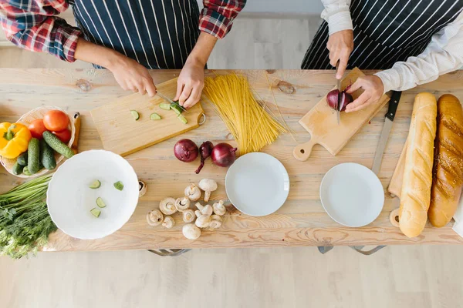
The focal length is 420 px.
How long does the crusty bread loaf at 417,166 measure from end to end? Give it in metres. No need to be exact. 0.4 metres
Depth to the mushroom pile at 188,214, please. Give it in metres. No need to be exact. 1.2 metres
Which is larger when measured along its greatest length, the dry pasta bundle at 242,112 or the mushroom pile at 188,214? the dry pasta bundle
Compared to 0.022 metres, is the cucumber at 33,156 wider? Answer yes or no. yes
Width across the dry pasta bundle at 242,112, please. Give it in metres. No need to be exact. 0.1 metres
